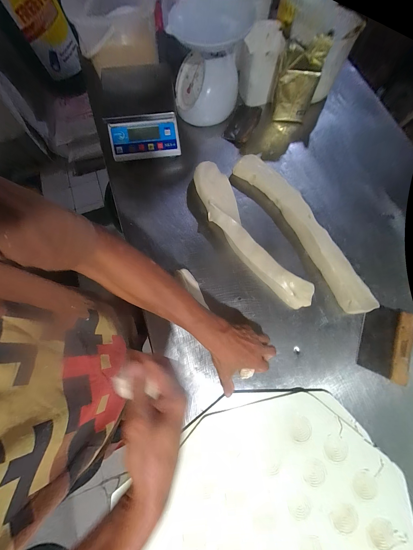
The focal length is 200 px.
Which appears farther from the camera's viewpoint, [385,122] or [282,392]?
[385,122]

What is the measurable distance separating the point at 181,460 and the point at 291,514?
0.208 meters

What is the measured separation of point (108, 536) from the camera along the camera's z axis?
0.602 feet

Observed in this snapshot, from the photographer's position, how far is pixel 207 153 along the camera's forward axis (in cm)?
58.7

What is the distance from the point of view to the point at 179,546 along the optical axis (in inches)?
13.57

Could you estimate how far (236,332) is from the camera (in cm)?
34.7

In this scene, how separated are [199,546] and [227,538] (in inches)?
2.00

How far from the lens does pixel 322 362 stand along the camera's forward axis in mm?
422

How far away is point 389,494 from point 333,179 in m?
0.670

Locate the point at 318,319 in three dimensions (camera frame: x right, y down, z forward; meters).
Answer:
(0.249, 0.098, 0.448)

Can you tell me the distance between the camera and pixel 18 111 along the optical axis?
3.564 feet

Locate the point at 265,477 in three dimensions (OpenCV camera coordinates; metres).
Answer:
(0.108, 0.368, 0.366)

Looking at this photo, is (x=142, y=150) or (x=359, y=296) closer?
(x=359, y=296)

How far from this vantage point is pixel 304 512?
349mm

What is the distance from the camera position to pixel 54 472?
0.634 feet

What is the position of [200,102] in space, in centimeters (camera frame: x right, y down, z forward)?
(-1.5, -46.8, 54.6)

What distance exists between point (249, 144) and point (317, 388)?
2.056 feet

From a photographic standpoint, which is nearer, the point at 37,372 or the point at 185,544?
the point at 37,372

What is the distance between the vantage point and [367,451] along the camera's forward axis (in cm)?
36.8

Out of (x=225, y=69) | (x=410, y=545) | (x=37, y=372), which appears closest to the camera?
(x=37, y=372)

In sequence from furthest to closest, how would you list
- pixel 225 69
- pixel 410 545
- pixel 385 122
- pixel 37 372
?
pixel 385 122 > pixel 225 69 > pixel 410 545 > pixel 37 372

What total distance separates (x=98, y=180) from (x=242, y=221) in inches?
52.17

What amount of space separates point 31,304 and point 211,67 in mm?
644
